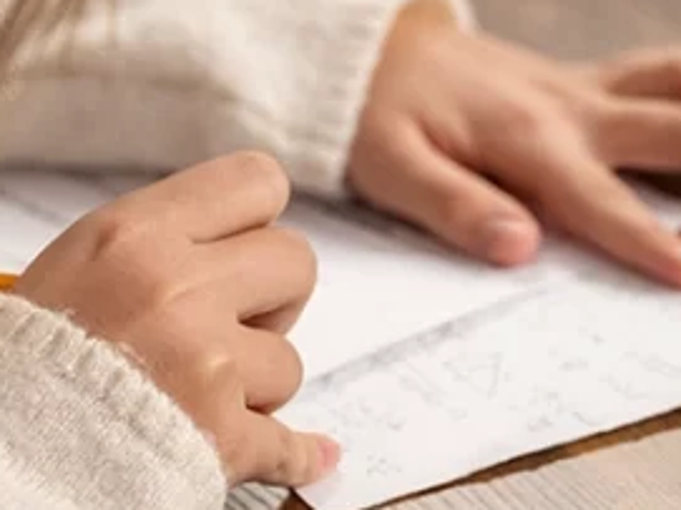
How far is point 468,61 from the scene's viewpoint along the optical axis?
37.4 inches

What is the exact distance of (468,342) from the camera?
2.74ft

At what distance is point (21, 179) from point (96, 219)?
202 millimetres

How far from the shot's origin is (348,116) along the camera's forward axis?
0.92 metres

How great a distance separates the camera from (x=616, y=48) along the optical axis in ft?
3.33

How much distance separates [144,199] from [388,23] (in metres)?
0.21

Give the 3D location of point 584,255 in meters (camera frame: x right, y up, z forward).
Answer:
(0.08, 0.00, 0.89)

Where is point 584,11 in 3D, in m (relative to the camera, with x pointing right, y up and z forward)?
(0.10, 0.10, 1.05)

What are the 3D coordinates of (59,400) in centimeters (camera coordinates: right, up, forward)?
(-7, -4, 69)

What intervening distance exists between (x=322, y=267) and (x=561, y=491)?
6.2 inches

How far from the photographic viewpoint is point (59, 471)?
2.24 ft

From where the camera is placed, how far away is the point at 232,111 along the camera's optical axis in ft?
3.04

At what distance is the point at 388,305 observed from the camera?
0.86 metres

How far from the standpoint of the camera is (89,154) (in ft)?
3.11

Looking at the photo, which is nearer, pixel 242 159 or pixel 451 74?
pixel 242 159

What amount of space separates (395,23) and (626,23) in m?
0.12

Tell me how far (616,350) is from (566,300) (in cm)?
4

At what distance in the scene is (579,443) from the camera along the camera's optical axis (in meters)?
0.78

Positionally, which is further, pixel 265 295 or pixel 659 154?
pixel 659 154

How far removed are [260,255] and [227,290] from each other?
24 mm
